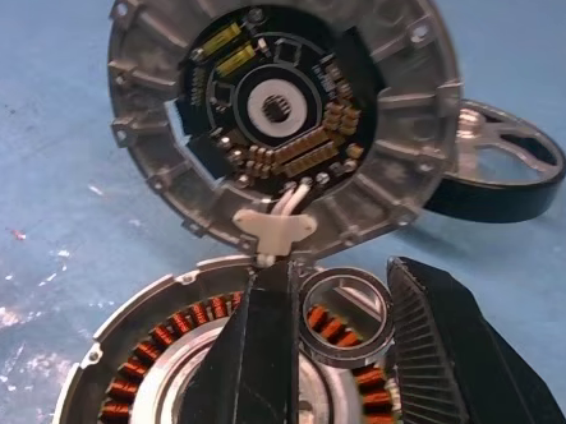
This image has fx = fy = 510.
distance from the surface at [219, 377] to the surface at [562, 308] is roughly 16 centimeters
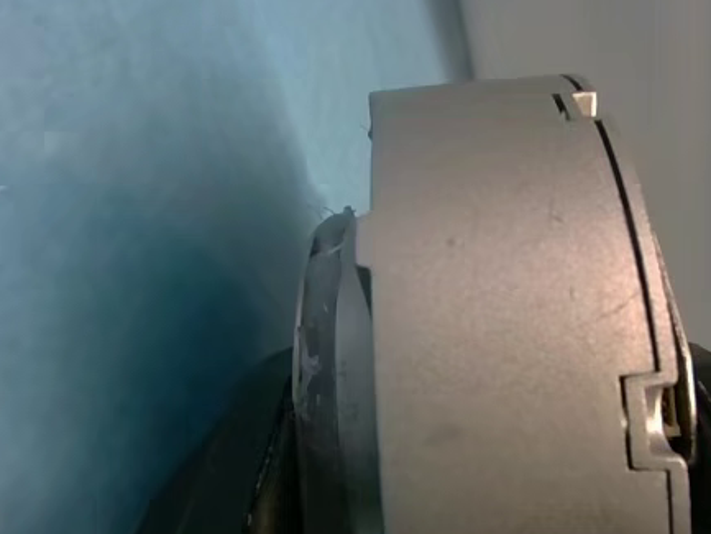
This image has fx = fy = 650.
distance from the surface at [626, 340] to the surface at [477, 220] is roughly 2 centimeters
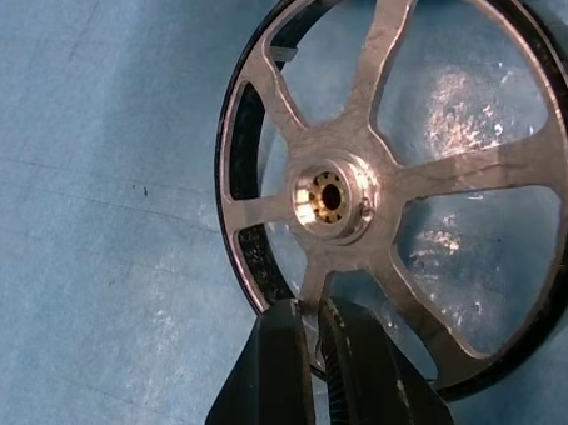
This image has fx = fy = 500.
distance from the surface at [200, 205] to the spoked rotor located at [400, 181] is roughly 7 centimeters
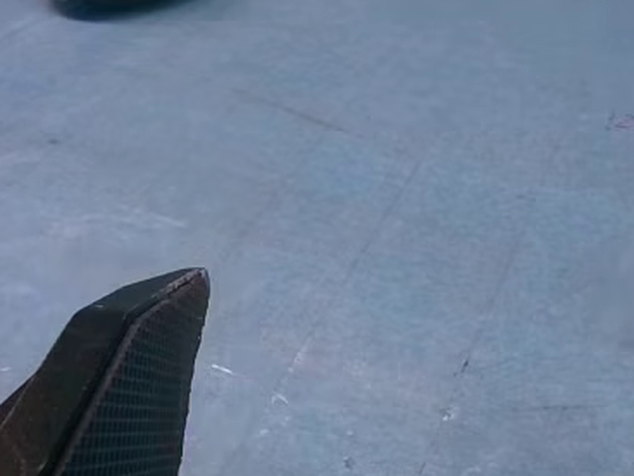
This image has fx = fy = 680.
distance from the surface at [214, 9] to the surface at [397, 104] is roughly 11 centimeters
